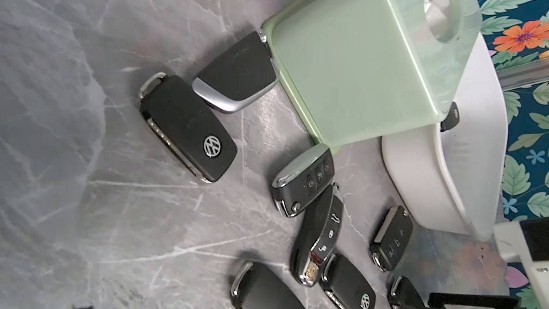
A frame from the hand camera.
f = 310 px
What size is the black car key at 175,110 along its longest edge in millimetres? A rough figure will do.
That's around 68 millimetres.
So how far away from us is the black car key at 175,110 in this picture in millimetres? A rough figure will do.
The camera is 179 millimetres from the black car key at 175,110.
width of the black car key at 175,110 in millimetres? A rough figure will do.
33 millimetres, roughly.
